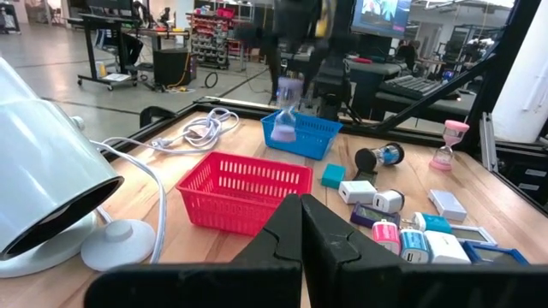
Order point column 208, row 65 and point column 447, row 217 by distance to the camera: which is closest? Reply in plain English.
In this photo, of point column 208, row 65 and point column 447, row 217, the one closer to the camera is point column 447, row 217.
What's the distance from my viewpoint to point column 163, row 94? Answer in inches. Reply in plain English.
Looking through the camera, point column 163, row 94 is about 150.9 inches away.
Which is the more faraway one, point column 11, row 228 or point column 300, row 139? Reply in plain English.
In this photo, of point column 11, row 228 and point column 300, row 139, the more distant one is point column 300, row 139.
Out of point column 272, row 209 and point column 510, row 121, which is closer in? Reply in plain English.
Comparing point column 272, row 209 and point column 510, row 121, the smaller distance from the camera belongs to point column 272, row 209.
